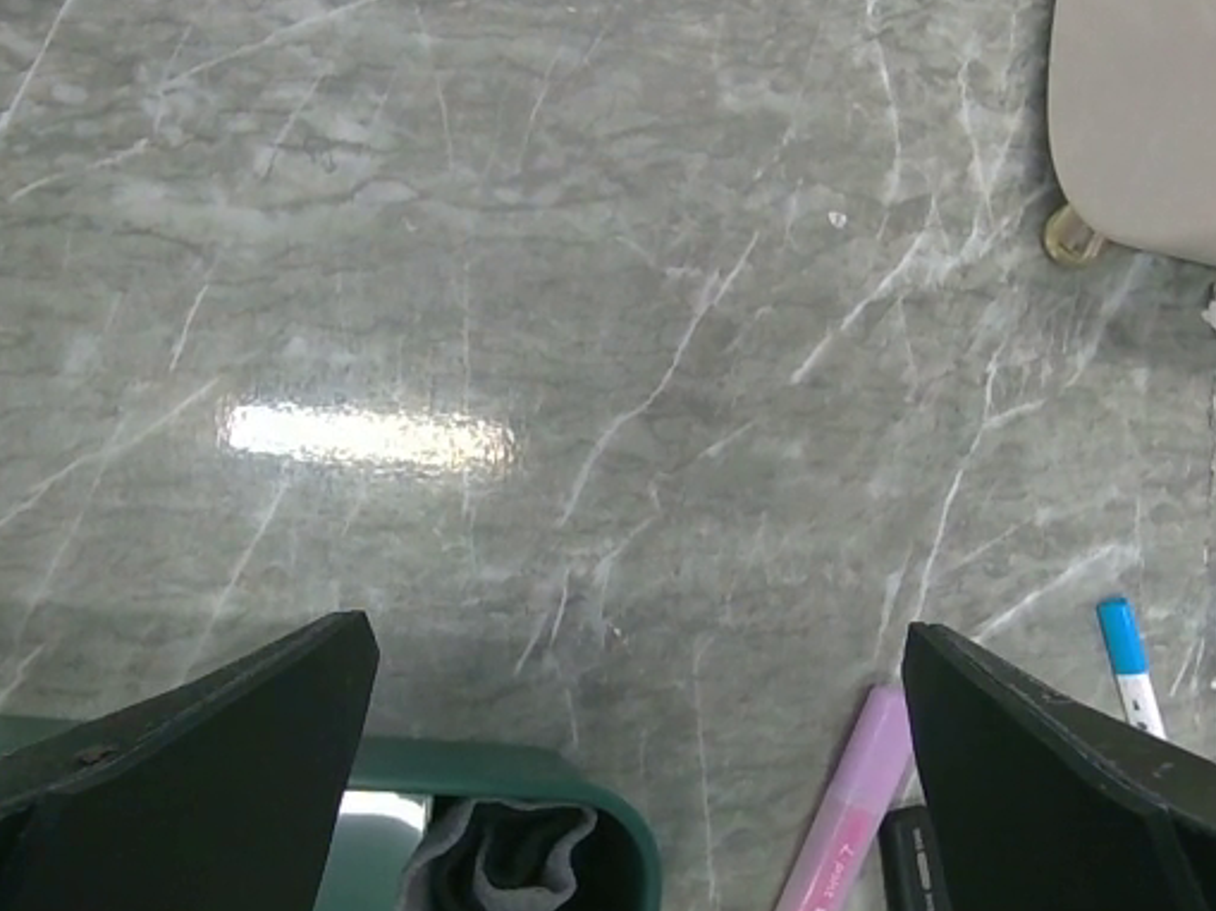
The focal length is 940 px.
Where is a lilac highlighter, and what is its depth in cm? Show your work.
Location: (842, 840)
Edges: (810, 823), (867, 848)
Span in pixels = sqrt((867 - 810)**2 + (848 - 823)**2) = 62 px
True span ~ 2.3 cm
Distance from the camera = focal length * true span / span in pixels = 940 * 2.3 / 62 = 34.9 cm
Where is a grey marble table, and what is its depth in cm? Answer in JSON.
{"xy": [512, 235], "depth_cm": 33.4}
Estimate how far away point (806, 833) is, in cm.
35.9
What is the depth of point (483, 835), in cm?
25.7
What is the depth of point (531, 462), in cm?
33.5
